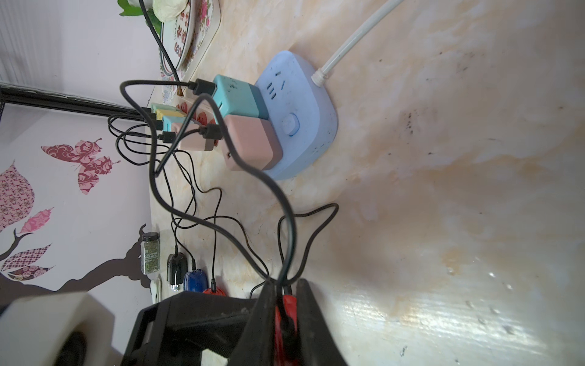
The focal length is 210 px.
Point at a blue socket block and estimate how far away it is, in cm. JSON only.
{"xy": [238, 99], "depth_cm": 18.2}
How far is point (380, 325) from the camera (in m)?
0.158
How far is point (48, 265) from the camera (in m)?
0.579
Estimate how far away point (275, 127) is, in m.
0.198
